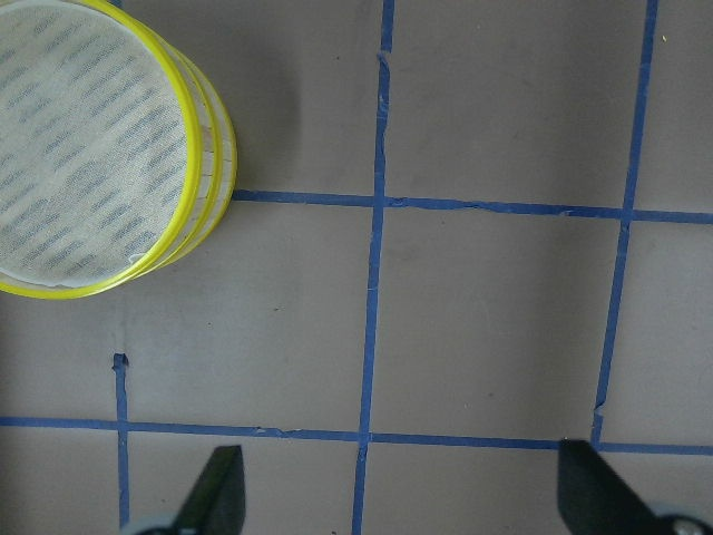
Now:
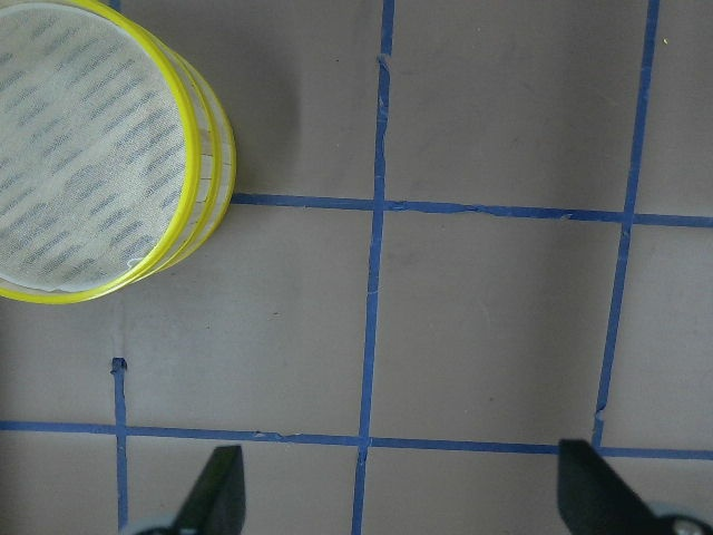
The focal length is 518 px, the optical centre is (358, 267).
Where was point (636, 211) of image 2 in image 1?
[635, 207]
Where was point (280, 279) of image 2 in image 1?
[280, 275]
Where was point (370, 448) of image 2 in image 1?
[370, 444]
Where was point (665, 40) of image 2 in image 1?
[664, 38]
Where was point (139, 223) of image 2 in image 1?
[140, 219]
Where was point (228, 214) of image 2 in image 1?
[229, 211]
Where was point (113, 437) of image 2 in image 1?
[114, 433]
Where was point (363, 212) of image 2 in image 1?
[363, 208]
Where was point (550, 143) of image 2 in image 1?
[550, 140]
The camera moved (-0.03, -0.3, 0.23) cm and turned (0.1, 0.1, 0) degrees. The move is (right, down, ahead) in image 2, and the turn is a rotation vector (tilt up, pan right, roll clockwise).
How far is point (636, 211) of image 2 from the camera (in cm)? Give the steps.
Match in image 1: (635, 207)
Lens distortion: small
With the camera's turn undone = (635, 207) rotated by (-0.1, -0.1, 0) degrees = (634, 208)
Disparity in y = 208 - 211 = -3 px, too small to triangulate
Depth ~ 49.0 cm
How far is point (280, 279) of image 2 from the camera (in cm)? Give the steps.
Match in image 1: (280, 275)
Lens distortion: small
With the camera's turn undone = (280, 275) rotated by (-0.1, -0.1, 0) degrees = (279, 276)
Disparity in y = 276 - 279 = -3 px, too small to triangulate
Depth ~ 50.0 cm
